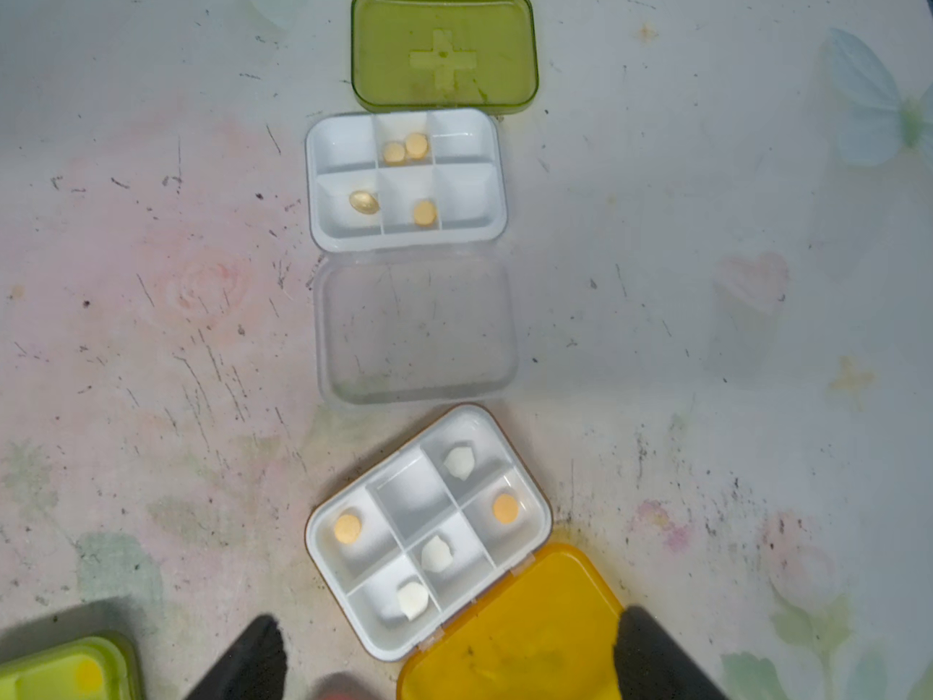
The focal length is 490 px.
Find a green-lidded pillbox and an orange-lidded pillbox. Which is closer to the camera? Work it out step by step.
Green-lidded pillbox: at (444, 50), depth ≈ 27.4 cm
Orange-lidded pillbox: at (428, 535), depth ≈ 21.2 cm
Comparison: 21.2 < 27.4
Closer to the camera: orange-lidded pillbox
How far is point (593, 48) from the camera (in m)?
0.285
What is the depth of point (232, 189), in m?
0.255
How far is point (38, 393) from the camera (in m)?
0.229
